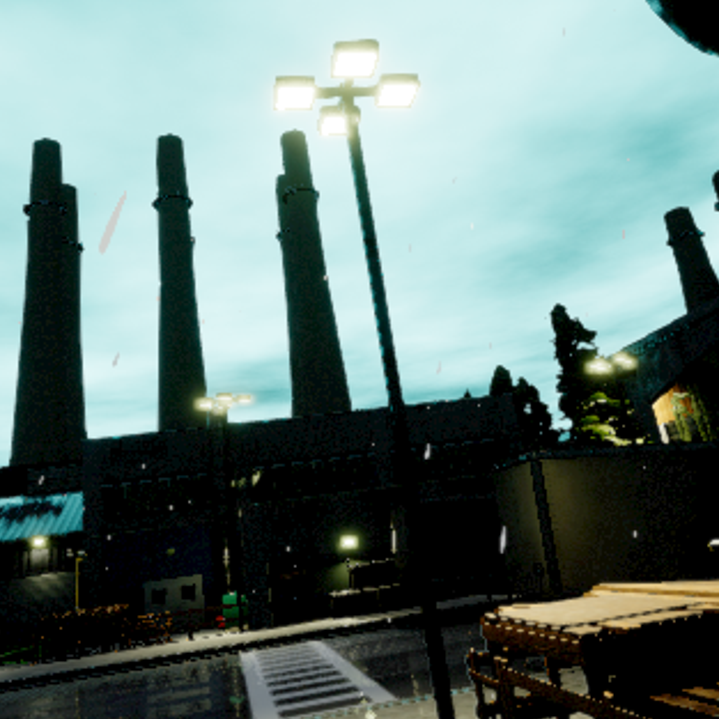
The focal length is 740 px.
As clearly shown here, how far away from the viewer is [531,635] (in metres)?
8.40

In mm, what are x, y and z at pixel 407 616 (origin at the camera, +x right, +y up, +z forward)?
(1767, -9422, 29631)

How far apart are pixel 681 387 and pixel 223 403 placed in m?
21.6

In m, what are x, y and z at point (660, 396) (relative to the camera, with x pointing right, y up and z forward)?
(14.82, -1.55, 37.41)

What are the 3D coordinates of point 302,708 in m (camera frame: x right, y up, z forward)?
(-1.21, -6.99, 16.36)

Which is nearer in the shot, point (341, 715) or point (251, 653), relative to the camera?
point (341, 715)

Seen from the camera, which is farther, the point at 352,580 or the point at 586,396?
the point at 586,396

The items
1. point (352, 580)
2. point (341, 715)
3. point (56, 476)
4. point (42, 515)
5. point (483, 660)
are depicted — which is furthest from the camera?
point (56, 476)

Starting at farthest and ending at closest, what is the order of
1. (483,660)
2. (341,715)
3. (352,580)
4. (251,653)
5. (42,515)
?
(42,515), (352,580), (251,653), (341,715), (483,660)

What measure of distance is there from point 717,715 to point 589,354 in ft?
120

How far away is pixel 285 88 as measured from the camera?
11511 mm

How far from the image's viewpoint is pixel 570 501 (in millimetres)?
15987

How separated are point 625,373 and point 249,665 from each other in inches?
2029

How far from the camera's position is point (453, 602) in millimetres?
32442

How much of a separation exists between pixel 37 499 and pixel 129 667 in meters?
22.7

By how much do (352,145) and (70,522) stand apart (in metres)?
36.9

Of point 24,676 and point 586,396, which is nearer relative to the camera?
point 24,676

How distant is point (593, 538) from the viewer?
1588cm

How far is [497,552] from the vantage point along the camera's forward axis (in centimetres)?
2768

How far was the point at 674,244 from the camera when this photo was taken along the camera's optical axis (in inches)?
2708

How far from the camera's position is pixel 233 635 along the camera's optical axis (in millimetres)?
32326

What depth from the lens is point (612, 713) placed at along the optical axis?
21.5 feet

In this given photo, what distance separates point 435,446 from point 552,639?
3673 centimetres
